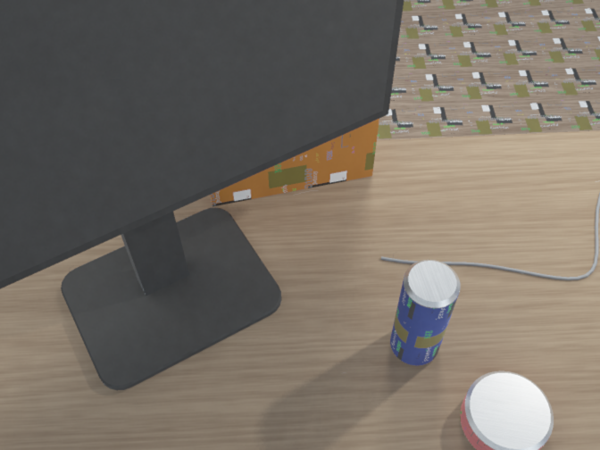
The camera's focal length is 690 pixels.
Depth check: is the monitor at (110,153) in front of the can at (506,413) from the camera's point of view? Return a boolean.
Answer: True
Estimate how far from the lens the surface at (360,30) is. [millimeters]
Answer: Roughly 639 mm
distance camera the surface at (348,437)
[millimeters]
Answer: Roughly 695 mm
